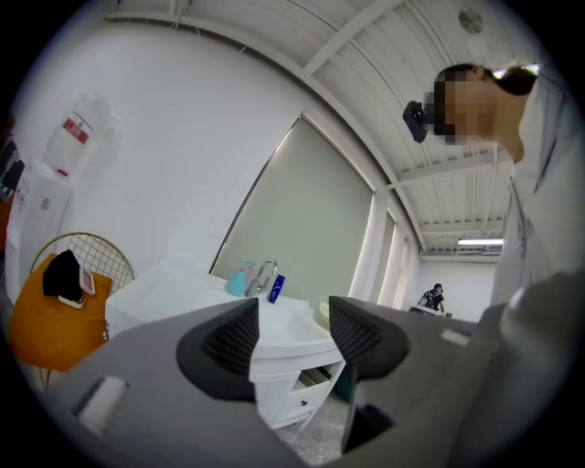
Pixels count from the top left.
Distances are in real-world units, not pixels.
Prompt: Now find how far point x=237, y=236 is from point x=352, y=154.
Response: Around 165 centimeters.

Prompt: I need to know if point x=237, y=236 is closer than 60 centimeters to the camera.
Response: nope

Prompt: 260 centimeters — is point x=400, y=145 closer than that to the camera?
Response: yep

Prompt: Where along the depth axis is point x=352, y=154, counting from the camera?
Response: I'd say 154 centimeters.

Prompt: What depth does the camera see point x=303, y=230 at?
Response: Its depth is about 121 centimeters.

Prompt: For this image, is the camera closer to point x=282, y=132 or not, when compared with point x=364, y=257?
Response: yep

